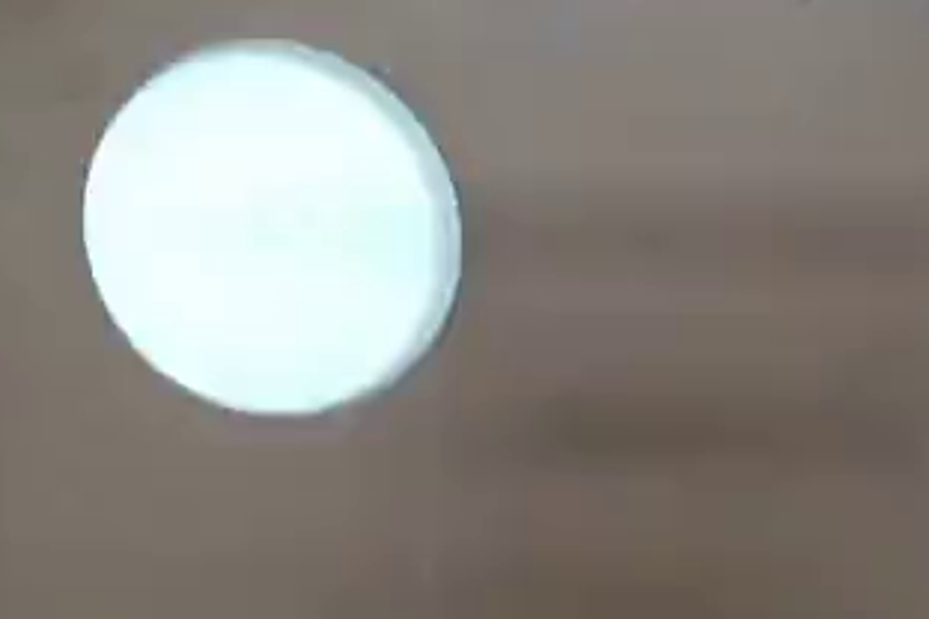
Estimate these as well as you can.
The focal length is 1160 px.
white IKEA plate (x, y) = column 269, row 227
